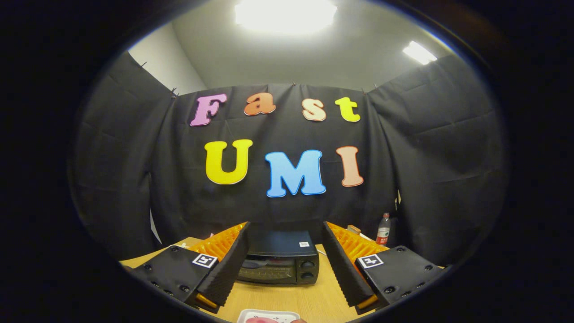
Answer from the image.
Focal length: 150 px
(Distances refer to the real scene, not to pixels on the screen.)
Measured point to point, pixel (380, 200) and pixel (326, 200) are 39.1 cm apart.
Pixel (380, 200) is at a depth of 84.4 cm.
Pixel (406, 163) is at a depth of 73.4 cm.
